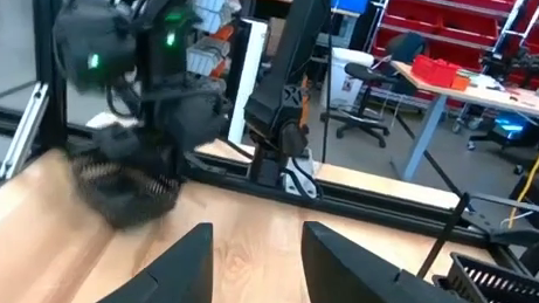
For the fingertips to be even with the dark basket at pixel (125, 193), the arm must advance 344 mm.
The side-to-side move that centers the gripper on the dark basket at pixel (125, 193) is 132 mm to the left.
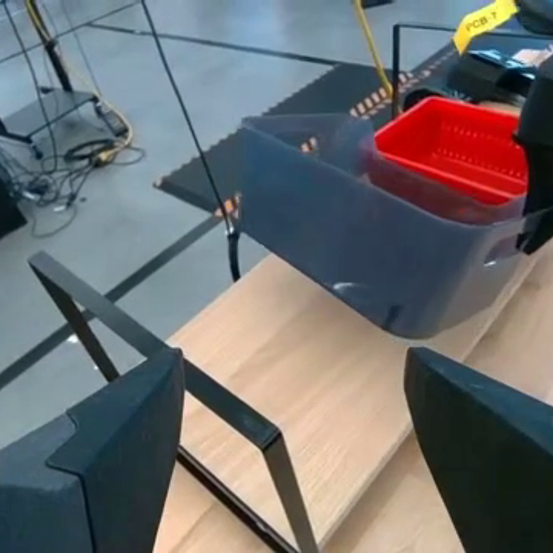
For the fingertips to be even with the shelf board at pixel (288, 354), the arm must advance 255 mm.
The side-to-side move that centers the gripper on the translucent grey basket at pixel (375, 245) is 67 mm to the right.
